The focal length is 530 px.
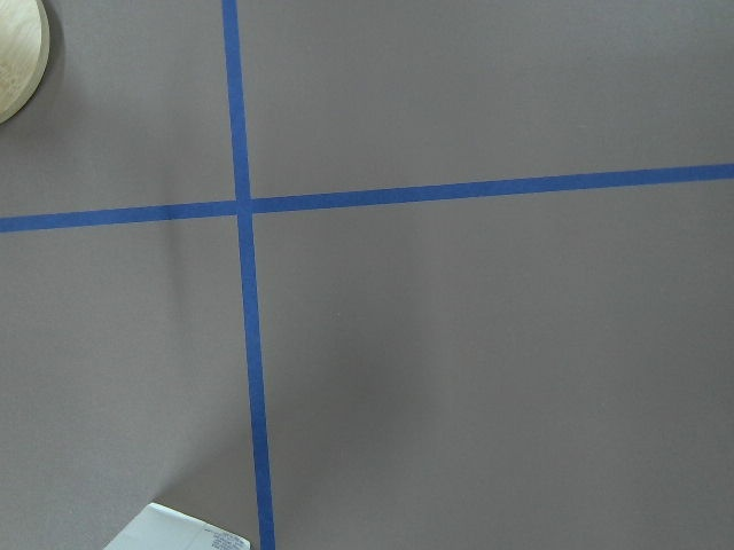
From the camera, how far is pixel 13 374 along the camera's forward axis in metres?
0.365

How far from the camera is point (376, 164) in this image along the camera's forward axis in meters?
0.360

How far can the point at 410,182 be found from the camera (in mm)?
359

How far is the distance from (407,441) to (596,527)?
0.455 ft

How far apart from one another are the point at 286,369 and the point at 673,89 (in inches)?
12.63

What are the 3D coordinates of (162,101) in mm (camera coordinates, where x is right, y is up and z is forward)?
(-140, 121, 363)

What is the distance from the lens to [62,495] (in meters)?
0.363

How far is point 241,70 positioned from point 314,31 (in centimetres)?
5.6

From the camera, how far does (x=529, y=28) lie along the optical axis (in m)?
0.358

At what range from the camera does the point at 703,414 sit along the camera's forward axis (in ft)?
1.164

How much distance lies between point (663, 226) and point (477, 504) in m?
0.224

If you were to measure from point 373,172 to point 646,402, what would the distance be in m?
0.239

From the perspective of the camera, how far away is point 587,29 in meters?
0.357

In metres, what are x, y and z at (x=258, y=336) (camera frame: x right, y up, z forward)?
(-0.074, -0.039, 0.361)

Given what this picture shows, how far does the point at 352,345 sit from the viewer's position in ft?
1.180

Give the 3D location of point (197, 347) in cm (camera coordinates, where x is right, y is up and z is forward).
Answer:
(-11.5, -4.7, 36.2)

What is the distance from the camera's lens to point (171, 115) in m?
0.363

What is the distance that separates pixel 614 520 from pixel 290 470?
8.63 inches
